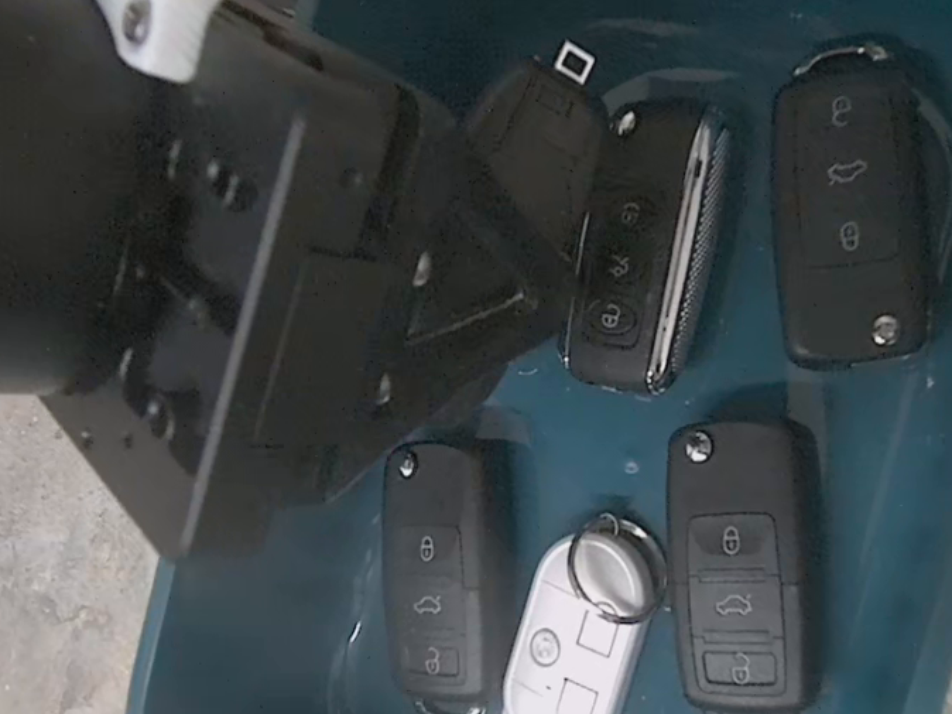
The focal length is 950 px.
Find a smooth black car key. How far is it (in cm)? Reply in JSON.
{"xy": [445, 504], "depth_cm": 24.8}
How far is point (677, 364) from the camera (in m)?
0.230
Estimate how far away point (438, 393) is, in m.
0.175
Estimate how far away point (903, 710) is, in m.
0.159
